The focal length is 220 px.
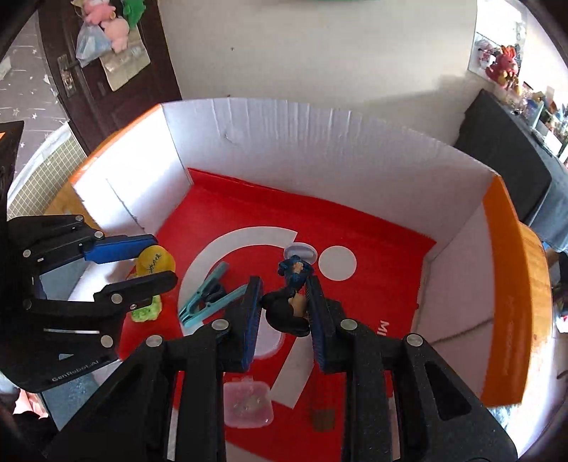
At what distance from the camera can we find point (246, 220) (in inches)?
8.15

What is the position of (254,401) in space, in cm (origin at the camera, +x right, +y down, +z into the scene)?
(-1.8, 11.2, 10.8)

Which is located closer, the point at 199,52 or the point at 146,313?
the point at 146,313

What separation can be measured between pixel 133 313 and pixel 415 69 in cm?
118.2

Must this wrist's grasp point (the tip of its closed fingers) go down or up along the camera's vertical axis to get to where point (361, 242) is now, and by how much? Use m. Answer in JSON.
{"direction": "up", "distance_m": 0.023}

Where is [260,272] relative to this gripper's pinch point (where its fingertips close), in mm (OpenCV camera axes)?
(-19, 1, 48)

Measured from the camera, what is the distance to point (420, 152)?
0.109 metres

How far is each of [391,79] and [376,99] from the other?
143mm

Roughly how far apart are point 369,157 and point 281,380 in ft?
0.535

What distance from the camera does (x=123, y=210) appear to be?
16.3 cm

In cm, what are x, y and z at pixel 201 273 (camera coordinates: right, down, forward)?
(-7.0, 4.0, 17.9)

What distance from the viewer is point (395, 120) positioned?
3.026ft

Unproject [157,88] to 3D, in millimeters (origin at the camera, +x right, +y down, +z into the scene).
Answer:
(-841, -931, 1080)

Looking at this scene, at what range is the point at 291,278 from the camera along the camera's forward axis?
0.116 meters

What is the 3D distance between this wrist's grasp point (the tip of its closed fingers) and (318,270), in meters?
0.054

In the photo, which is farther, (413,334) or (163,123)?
(163,123)

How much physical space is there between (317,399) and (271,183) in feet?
0.568

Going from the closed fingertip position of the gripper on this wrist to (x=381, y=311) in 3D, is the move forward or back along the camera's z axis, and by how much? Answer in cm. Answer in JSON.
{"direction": "forward", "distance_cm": 1.9}

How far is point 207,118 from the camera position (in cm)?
16.1

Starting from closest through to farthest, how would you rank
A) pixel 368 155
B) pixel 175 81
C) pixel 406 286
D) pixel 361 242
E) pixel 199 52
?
pixel 368 155 < pixel 406 286 < pixel 361 242 < pixel 199 52 < pixel 175 81

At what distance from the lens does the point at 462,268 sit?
10.7 centimetres

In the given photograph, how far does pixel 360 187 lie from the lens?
0.153 m

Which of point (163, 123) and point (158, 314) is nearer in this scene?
point (158, 314)

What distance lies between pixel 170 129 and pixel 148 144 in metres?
0.028

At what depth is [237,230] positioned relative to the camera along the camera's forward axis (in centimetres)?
20.2

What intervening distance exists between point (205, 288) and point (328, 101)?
45.18 inches

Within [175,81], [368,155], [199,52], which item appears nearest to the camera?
[368,155]
